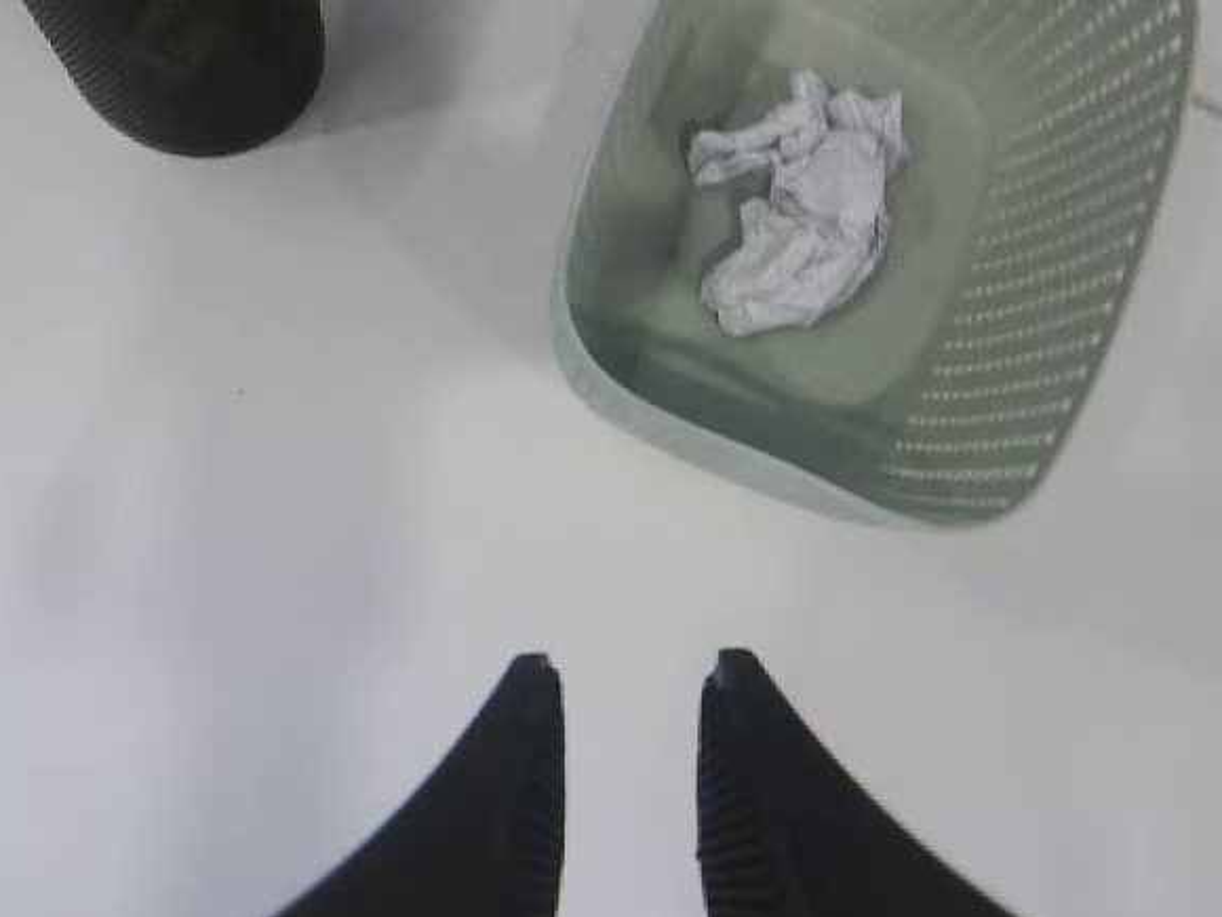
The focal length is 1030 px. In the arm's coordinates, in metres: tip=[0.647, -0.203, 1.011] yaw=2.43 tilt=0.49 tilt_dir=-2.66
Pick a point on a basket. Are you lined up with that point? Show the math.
Basket: at (1054, 361)
Spot straight below the gripper: (483, 564)
Offset right in the image ≈ 0.163 m
Offset up in the image ≈ 0.060 m
Image right, in the arm's axes = (cos(yaw), sin(yaw)) = (cos(2.43), sin(2.43)) = (-0.757, 0.653)
Image up, in the arm's axes = (-sin(yaw), cos(yaw)) = (-0.653, -0.757)
Move = offset right × image right + offset up × image up = 0.163 × (-0.757, 0.653) + 0.060 × (-0.653, -0.757) = (-0.163, 0.061) m
Target = tip + move = (0.647, -0.203) + (-0.163, 0.061) = (0.484, -0.142) m
Distance to move = √((-0.163)² + 0.061²) = 0.174 m
Lined up (within 0.02 m)? 0.174 ≥ 0.02, so no
